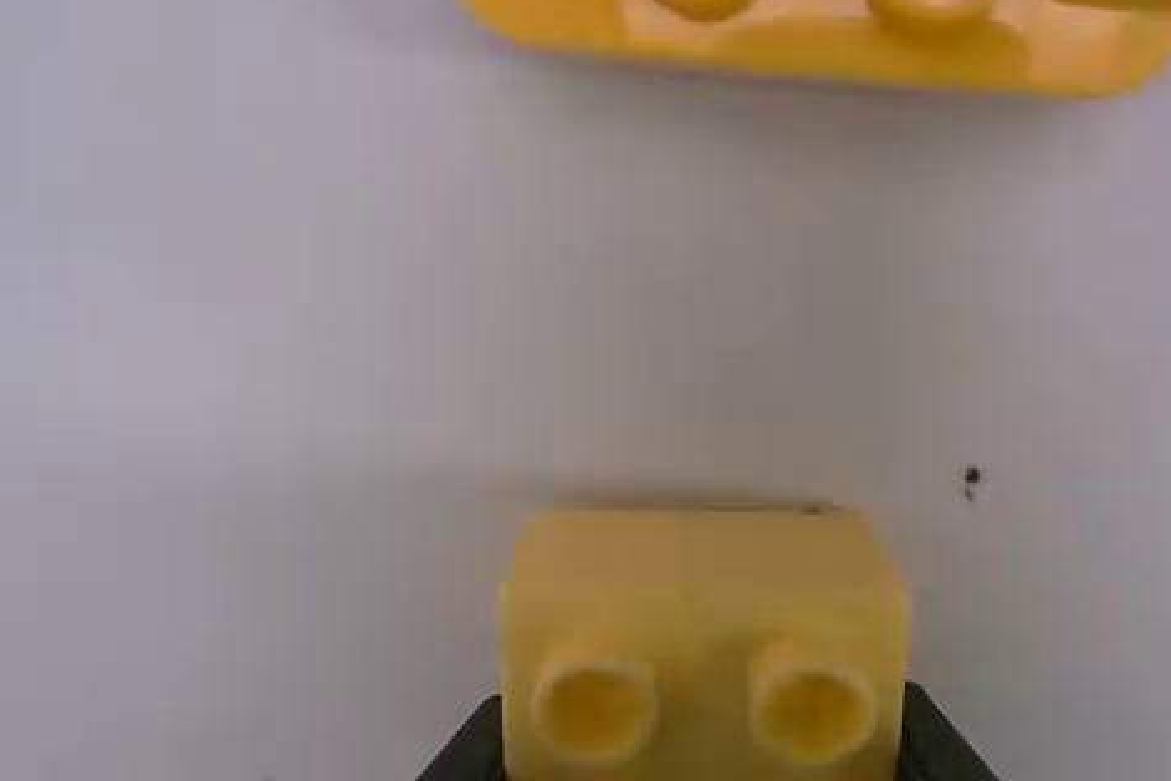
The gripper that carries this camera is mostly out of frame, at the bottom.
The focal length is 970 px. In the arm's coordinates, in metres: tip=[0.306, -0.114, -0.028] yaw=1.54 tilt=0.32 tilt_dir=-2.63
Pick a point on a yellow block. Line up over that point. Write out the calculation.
Yellow block: at (699, 585)
Going straight down, the gripper lands at: (700, 744)
Offset right in the picture ≈ 0.003 m
Offset up in the picture ≈ 0.023 m
Picture right, in the arm's axes = (cos(yaw), sin(yaw)) = (cos(1.54), sin(1.54)) = (0.031, 1.000)
Picture up, in the arm's axes = (-sin(yaw), cos(yaw)) = (-1.000, 0.031)
Move = offset right × picture right + offset up × picture up = 0.003 × (0.031, 1.000) + 0.023 × (-1.000, 0.031) = (-0.023, 0.004) m
Goal = tip + move = (0.306, -0.114) + (-0.023, 0.004) = (0.283, -0.110) m
Distance to move = √((-0.023)² + 0.004²) = 0.023 m
Lined up before the move (within 0.02 m)? 0.023 ≥ 0.02, so no
